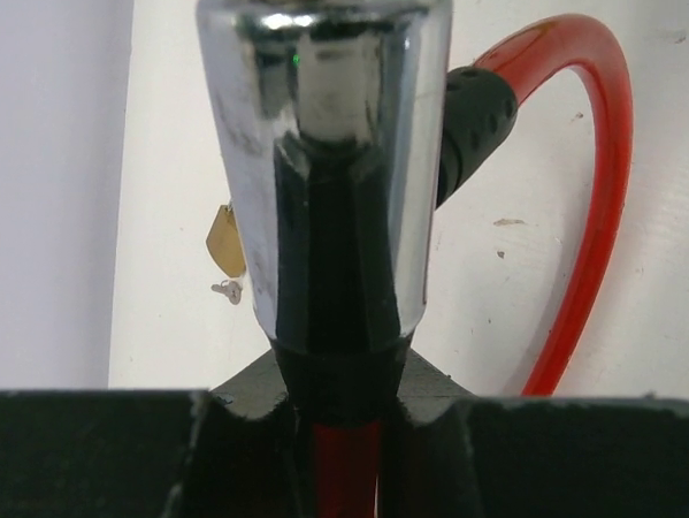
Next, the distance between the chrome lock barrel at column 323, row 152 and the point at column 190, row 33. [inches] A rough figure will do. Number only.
17
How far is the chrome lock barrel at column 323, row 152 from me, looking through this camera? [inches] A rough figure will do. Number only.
2
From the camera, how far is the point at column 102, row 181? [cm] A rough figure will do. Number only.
54
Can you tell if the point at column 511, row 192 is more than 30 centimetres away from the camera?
no
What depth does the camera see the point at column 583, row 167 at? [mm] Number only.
200
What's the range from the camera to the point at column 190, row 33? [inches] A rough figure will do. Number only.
16
